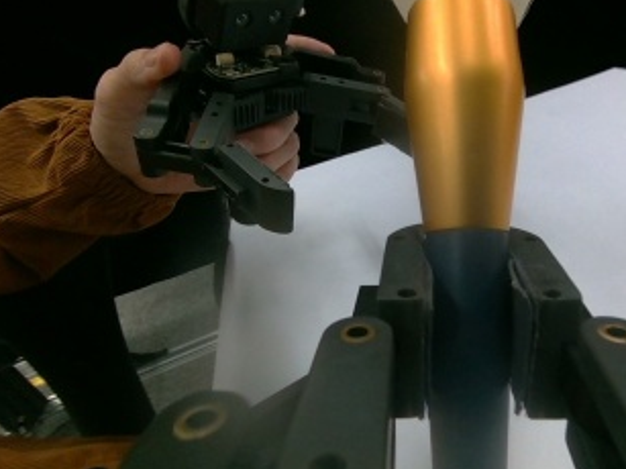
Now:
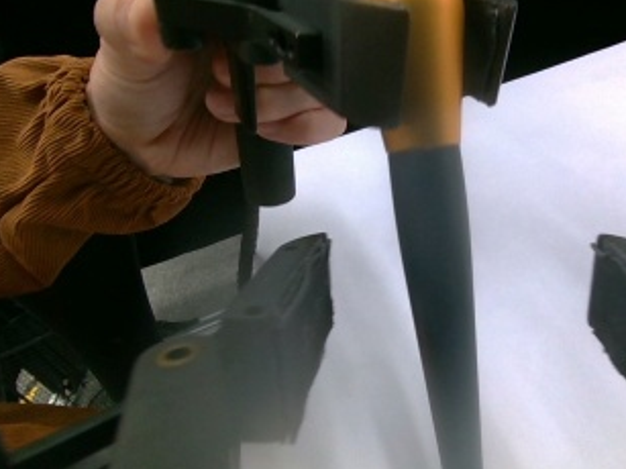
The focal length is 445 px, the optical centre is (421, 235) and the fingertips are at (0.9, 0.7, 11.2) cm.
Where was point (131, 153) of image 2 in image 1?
[123, 173]
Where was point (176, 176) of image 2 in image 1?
[158, 192]
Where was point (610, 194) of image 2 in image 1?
[557, 218]
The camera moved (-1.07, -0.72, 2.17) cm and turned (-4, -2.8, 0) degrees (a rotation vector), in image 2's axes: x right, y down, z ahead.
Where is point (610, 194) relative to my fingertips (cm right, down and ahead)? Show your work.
In image 1: (557, 218)
Lens distortion: small
Corrected for the turn = (557, 218) rotated by (4, 2.8, 0) degrees = (582, 186)
Disparity in x = 582 - 610 = -28 px
Pixels from centre = 582 - 421 = 161 px
Depth = (focal length * move right - pixels from centre * move ahead) / disparity = (445 * (-1.07) - 161 * 2.17) / (-28) = (-476.15 - 349.37) / (-28) = -825.52 / (-28) = 29.5 cm
Right of the camera = (x - centre x) * depth / focal length = (610 - 421) * 29.5 / 445 = 12.5 cm
Down from the camera = (y - centre y) * depth / focal length = (194 - 235) * 29.5 / 445 = -2.7 cm
From the fingertips = (right, down, depth) - fingertips = (12.5, -2.7, 29.5) - (0.9, 0.7, 11.2) = (11.6, -3.4, 18.3) cm
Would closing now pinch that exact spot? no
